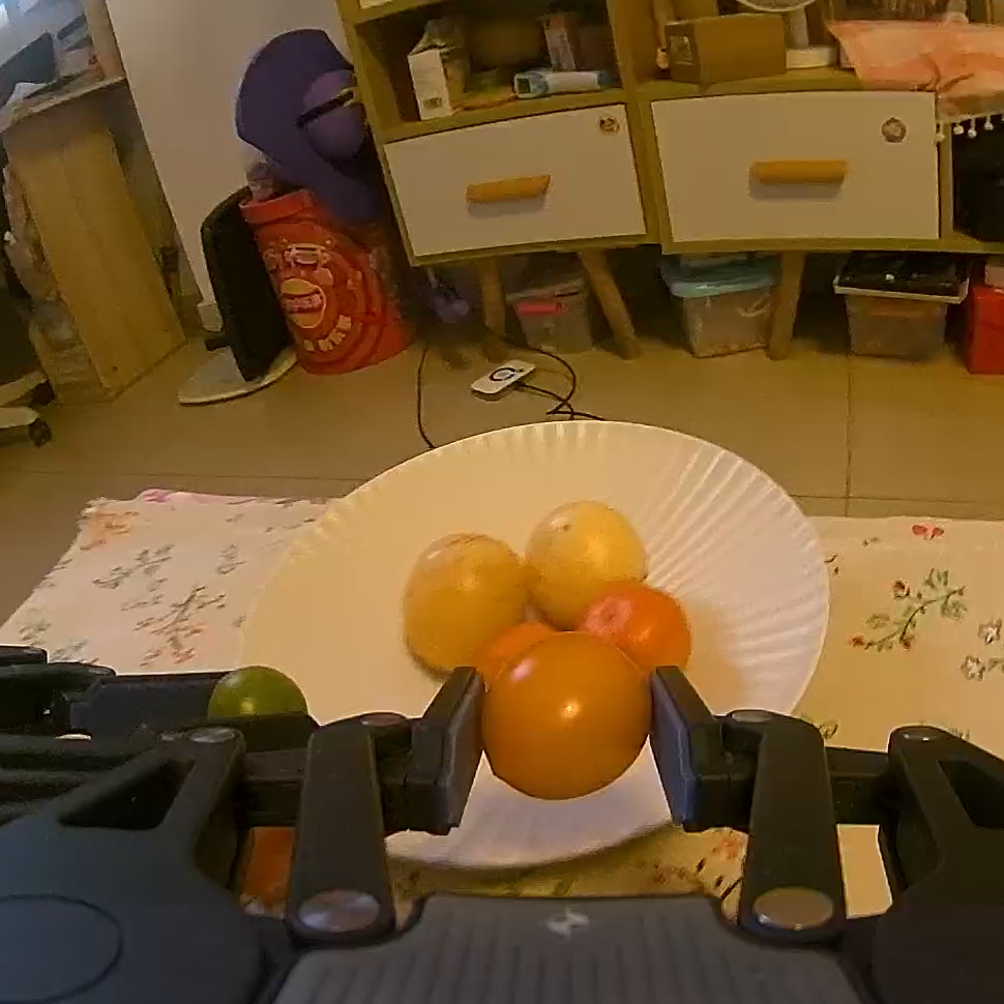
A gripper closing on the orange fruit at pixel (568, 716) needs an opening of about 32 millimeters.
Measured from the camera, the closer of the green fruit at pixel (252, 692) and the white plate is the green fruit.
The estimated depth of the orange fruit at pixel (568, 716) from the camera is 131 millimeters.
